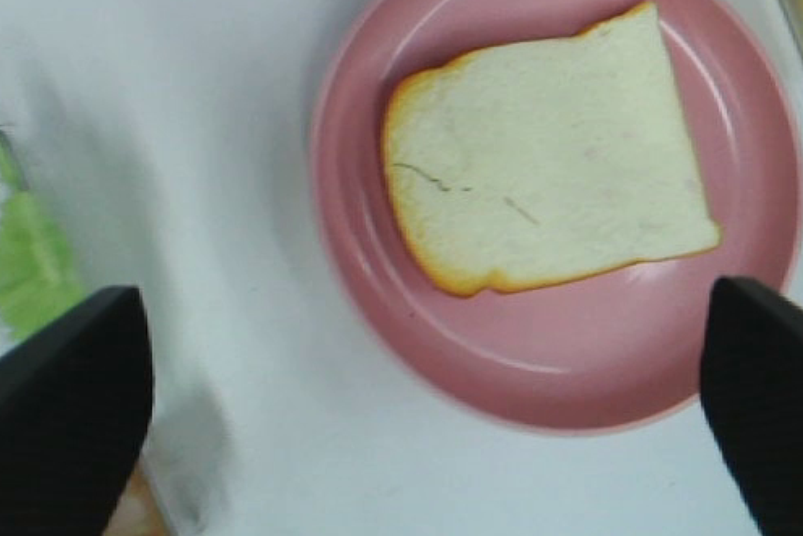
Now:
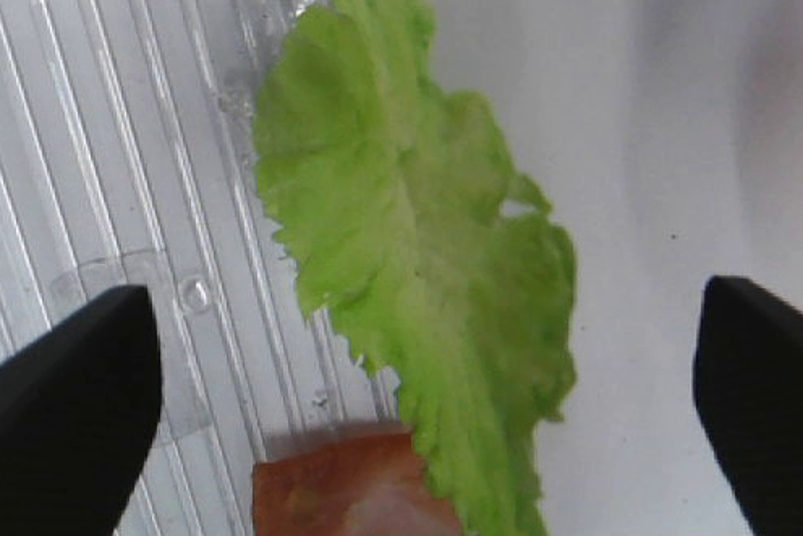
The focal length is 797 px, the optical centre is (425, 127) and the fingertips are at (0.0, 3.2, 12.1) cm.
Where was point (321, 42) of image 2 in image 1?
[18, 216]
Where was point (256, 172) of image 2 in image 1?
out of view
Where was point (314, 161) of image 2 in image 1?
[21, 287]
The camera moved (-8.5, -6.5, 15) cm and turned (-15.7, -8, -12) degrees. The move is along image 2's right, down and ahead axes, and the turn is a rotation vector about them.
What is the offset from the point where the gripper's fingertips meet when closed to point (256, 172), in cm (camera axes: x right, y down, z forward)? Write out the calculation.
In image 1: out of view, so can't triangulate
Depth: about 19.0 cm
Right of the camera = (x - centre x) * depth / focal length = (256 - 425) * 19.0 / 797 = -4.0 cm
Down from the camera = (y - centre y) * depth / focal length = (172 - 127) * 19.0 / 797 = 1.1 cm
Offset = (right, down, depth) - fingertips = (-4.0, 1.1, 19.0) - (0.0, 3.2, 12.1) = (-4.0, -2.1, 6.9) cm
Between the fingers? no
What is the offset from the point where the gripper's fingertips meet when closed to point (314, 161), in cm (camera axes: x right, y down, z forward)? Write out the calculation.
In image 1: (21, 287)
Lens distortion: small
With the camera's turn undone = (21, 287) rotated by (15.7, 8, 12) degrees = (153, -6)
Parallax in y = -6 - 161 = -167 px
Pixels from centre = -6 - 127 = -133 px
Depth = (focal length * move down - pixels from centre * move ahead) / parallax = (797 * (-6.5) - (-133) * 15) / (-167) = (-5180.5 - (-1995)) / (-167) = -3185.5 / (-167) = 19.1 cm
Right of the camera = (x - centre x) * depth / focal length = (314 - 425) * 19.1 / 797 = -2.7 cm
Down from the camera = (y - centre y) * depth / focal length = (161 - 127) * 19.1 / 797 = 0.8 cm
Offset = (right, down, depth) - fingertips = (-2.7, 0.8, 19.1) - (0.0, 3.2, 12.1) = (-2.7, -2.4, 7.0) cm
Between the fingers? no
